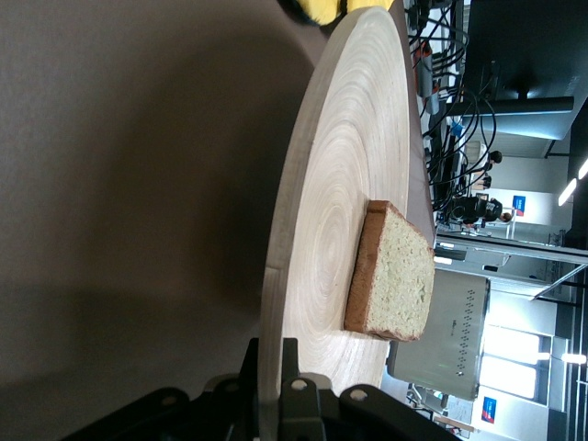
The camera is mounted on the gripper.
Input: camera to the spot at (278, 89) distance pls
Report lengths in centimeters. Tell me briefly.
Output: 23.5 centimeters, roughly.
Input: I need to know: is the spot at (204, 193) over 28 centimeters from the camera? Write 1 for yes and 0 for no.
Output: 0
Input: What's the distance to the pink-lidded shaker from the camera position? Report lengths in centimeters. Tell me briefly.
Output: I don't see a pink-lidded shaker.
